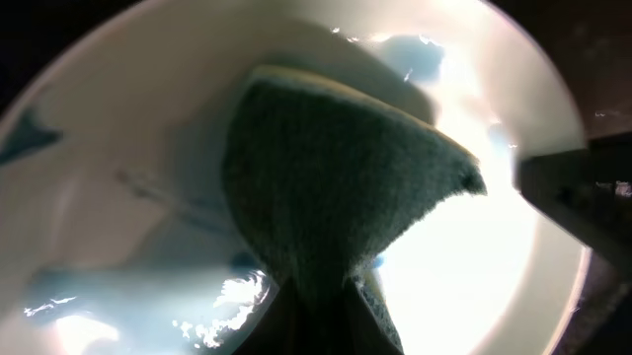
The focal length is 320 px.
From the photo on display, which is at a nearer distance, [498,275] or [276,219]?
[276,219]

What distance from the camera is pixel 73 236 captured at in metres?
0.085

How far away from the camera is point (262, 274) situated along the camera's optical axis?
0.331 ft

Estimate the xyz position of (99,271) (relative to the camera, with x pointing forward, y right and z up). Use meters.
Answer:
(0.089, -0.061, -0.026)

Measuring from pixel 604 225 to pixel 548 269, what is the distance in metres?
0.051

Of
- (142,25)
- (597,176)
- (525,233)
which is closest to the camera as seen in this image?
(142,25)

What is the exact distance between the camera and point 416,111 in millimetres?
103

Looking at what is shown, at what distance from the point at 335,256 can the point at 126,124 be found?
6.2 centimetres

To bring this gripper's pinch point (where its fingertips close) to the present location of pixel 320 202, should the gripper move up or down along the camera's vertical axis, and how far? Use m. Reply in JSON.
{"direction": "up", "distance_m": 0.028}

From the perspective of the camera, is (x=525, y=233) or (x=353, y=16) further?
(x=525, y=233)

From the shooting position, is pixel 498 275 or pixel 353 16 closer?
pixel 353 16

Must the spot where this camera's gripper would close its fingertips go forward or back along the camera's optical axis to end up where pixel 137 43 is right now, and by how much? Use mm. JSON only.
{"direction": "back", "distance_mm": 21}

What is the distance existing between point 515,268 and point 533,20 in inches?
3.81

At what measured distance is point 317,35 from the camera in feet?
0.281

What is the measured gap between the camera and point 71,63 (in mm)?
74

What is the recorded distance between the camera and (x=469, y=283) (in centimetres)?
13.0

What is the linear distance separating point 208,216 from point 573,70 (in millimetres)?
138

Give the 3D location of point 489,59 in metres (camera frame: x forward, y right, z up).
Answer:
(0.098, 0.053, 0.037)

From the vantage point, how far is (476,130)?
11.0cm

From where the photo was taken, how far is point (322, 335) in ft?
0.255

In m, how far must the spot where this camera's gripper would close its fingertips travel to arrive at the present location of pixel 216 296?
0.031

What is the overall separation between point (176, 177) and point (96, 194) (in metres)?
0.020

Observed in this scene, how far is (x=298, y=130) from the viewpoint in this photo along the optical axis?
8.4cm

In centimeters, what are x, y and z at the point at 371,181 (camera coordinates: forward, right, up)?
(8.5, 1.4, -0.1)

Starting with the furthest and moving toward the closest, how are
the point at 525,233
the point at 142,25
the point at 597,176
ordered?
the point at 525,233 > the point at 597,176 > the point at 142,25

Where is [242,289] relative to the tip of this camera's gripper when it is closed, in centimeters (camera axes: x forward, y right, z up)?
(0.6, -2.3, -0.1)

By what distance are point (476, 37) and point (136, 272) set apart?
12.0cm
